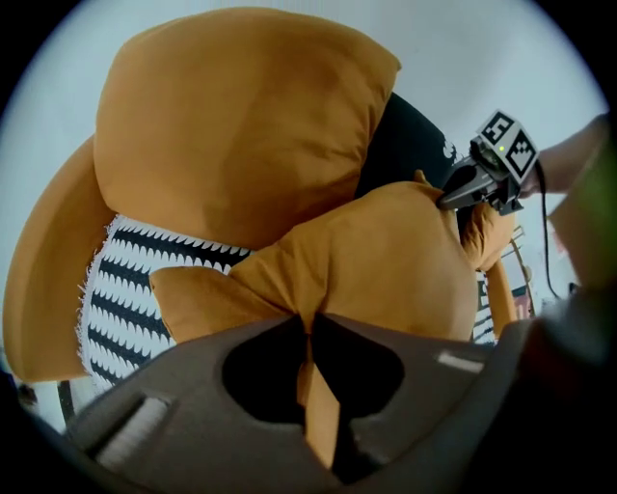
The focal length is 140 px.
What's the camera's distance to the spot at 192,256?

roughly 0.207 meters

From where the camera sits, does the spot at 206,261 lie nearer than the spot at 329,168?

no

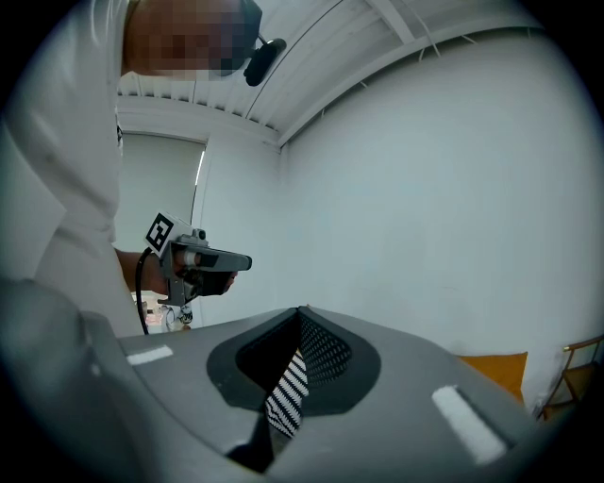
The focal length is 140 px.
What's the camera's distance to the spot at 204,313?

roughly 1.258 meters

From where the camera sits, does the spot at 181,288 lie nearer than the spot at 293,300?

yes

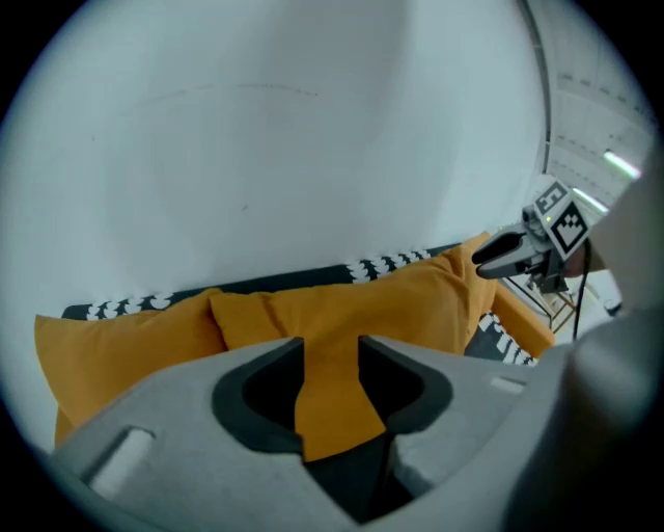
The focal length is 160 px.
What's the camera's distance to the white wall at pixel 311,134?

roughly 0.192 meters

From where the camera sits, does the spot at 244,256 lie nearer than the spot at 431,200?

yes

